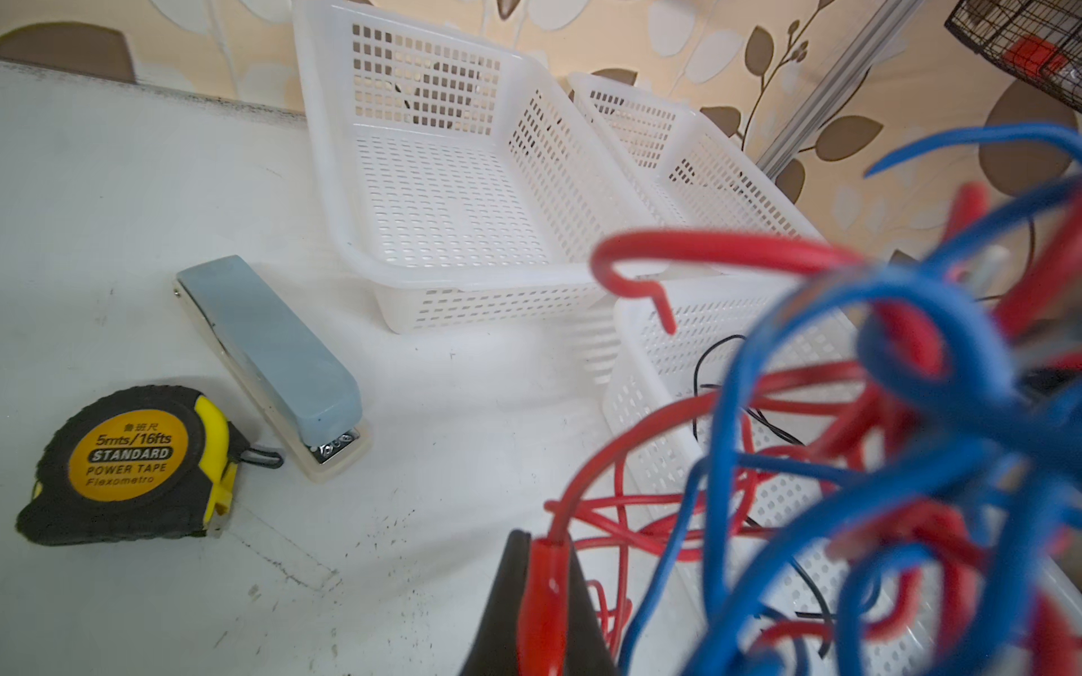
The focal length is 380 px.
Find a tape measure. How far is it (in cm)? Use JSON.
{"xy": [137, 466], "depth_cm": 17.9}
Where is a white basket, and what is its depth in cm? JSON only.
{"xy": [475, 188], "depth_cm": 44.4}
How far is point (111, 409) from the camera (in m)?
0.18
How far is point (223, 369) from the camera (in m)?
0.25
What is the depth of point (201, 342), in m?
0.25
